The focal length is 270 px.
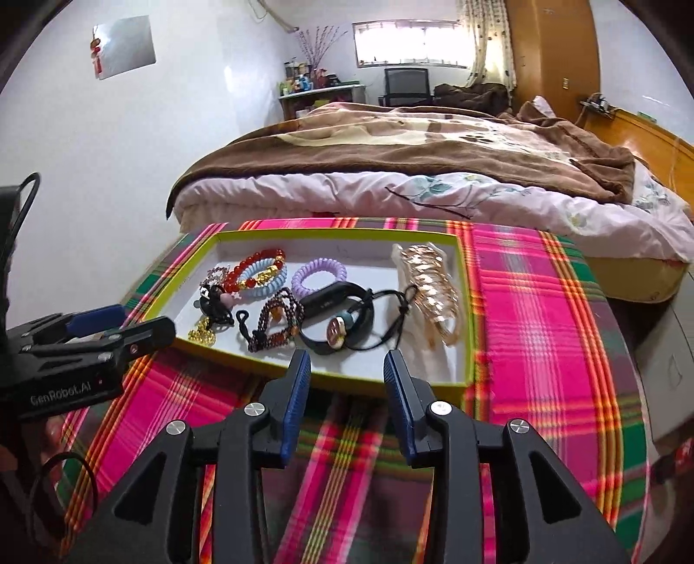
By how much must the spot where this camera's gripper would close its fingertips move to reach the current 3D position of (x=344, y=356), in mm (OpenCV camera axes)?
(-2, 11, 63)

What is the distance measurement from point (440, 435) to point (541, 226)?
22.89 inches

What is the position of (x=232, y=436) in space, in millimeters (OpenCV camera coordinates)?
(-32, 41, 62)

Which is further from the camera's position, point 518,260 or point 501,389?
point 518,260

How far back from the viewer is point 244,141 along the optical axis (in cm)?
75.9

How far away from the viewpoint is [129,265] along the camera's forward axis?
41.32 inches

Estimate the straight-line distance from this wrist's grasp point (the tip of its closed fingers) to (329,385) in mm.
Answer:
43

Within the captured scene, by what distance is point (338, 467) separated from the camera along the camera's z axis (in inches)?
5.36

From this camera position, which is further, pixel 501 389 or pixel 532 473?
pixel 501 389

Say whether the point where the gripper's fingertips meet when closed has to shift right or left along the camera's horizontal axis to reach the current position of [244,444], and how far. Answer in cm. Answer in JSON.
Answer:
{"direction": "left", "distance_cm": 2.8}

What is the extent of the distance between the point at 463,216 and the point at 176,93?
1.711m

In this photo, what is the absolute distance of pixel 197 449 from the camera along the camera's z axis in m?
0.061

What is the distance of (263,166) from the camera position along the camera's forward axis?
0.660 m

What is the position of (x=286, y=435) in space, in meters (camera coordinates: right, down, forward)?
(-0.017, 0.043, 0.070)

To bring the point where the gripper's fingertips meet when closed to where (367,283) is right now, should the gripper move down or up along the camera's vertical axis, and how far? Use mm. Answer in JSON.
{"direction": "up", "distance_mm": 44}

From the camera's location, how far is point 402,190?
1.751ft

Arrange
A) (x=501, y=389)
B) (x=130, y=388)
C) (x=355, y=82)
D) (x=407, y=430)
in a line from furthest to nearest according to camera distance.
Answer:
(x=355, y=82), (x=130, y=388), (x=501, y=389), (x=407, y=430)

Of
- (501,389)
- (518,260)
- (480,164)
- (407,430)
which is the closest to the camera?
(407,430)

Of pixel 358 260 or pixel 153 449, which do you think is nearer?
pixel 153 449

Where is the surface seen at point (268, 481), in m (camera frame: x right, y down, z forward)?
(-0.048, 0.119, 0.131)

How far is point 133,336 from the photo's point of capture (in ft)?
0.359

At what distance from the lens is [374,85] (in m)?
2.051

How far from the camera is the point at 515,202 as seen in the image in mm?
456

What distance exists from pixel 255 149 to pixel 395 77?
2083mm

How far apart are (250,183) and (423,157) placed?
18.56 inches

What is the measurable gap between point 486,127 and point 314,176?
107.3cm

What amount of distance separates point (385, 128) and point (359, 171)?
0.460 meters
